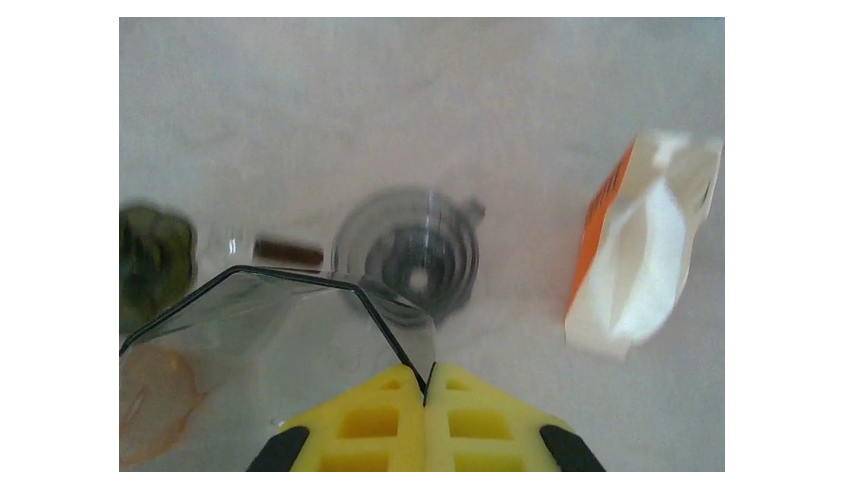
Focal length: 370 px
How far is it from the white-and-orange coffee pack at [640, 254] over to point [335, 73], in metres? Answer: 0.370 m.
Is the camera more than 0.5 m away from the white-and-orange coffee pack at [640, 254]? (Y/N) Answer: N.
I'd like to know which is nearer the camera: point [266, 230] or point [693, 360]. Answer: Point [693, 360].
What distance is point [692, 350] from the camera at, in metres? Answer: 0.291 m.
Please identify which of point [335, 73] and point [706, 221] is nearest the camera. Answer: Point [706, 221].
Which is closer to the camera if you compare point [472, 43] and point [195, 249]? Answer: Point [195, 249].
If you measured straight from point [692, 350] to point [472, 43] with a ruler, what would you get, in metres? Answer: 0.368 m.
